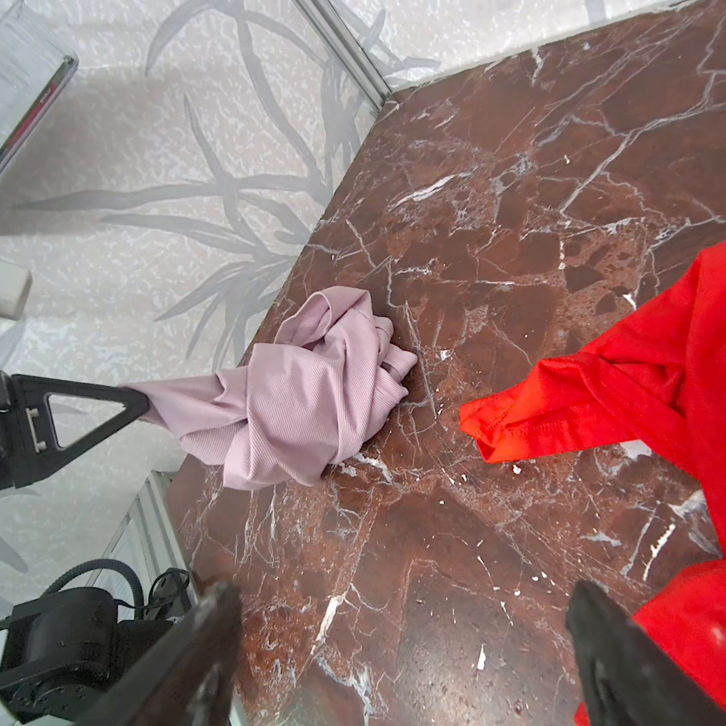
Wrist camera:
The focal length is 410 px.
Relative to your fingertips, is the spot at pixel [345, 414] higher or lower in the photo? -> higher
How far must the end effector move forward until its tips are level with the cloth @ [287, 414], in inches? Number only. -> 9.3
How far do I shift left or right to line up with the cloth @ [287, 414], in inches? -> left by 3.7
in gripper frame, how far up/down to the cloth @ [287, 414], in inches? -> down by 4.2
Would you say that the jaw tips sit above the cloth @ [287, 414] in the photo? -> no
